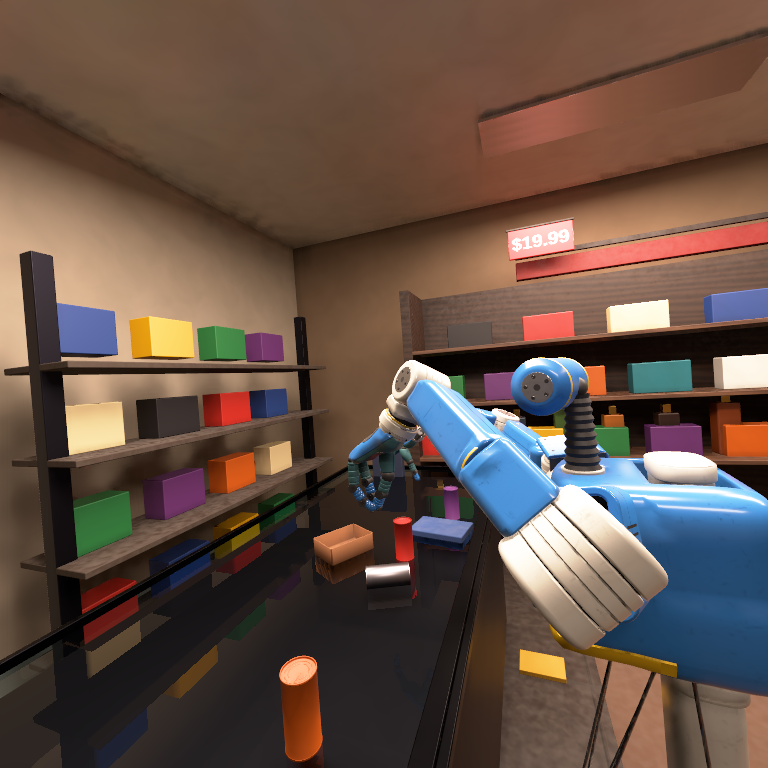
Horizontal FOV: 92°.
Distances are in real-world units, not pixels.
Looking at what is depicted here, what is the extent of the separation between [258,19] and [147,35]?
535 millimetres

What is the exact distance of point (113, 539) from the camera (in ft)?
5.750

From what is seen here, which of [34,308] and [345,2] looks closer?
[34,308]

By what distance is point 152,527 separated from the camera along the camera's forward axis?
6.307ft

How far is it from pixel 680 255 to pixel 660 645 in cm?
321.6

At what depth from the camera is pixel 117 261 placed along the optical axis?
8.241 ft

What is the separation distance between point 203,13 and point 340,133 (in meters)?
0.996

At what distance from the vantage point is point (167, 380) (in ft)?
9.223

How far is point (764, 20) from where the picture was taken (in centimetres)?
187.5

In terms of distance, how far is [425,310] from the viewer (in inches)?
138.32

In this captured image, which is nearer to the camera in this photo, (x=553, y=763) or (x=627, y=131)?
(x=553, y=763)

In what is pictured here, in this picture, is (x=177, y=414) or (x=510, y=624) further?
(x=510, y=624)

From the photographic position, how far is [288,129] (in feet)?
7.939

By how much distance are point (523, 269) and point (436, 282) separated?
98.3cm

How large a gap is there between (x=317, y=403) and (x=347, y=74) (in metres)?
3.202

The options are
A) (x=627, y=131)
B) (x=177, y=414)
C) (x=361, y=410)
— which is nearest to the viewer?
(x=177, y=414)

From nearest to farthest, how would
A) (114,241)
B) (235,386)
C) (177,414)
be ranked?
(177,414)
(114,241)
(235,386)

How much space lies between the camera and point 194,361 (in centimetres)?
305.7

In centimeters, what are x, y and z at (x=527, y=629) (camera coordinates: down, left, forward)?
(147.9, -86.5, 221.6)

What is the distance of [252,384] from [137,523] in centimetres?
186.2

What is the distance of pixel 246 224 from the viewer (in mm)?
3769

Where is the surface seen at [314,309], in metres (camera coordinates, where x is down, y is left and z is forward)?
(-0.904, 0.843, 4.461)

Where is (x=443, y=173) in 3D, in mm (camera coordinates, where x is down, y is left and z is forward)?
(-1763, -498, 3081)
